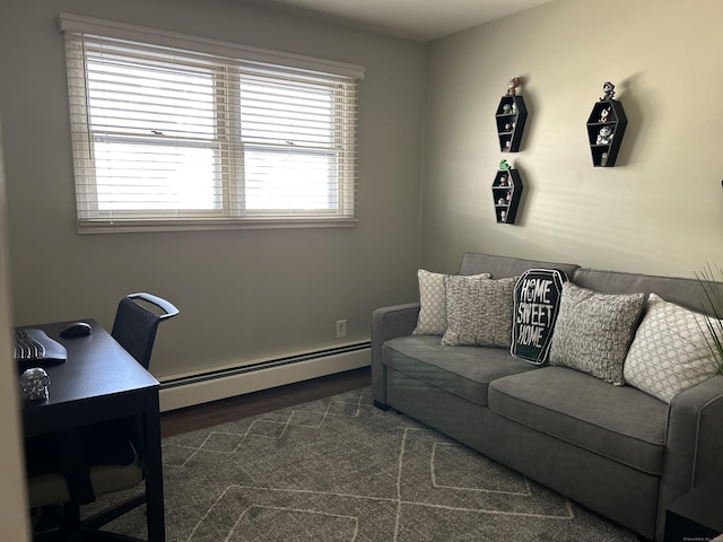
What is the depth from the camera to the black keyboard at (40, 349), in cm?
181.9
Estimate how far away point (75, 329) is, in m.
2.139
